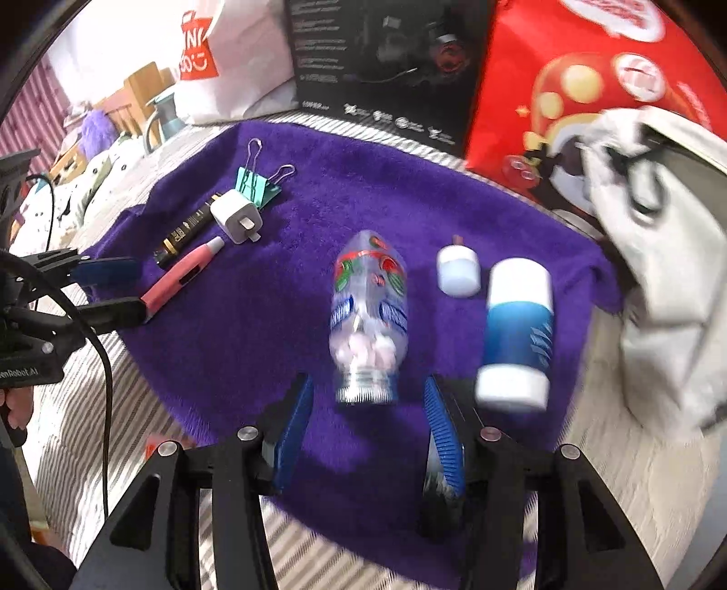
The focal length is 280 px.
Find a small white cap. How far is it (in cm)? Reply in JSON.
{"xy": [458, 265], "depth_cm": 14.7}
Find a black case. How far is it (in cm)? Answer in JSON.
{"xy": [427, 93], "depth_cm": 18.8}
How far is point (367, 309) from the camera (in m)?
0.12
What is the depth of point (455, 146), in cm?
22.2
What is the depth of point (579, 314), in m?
0.12
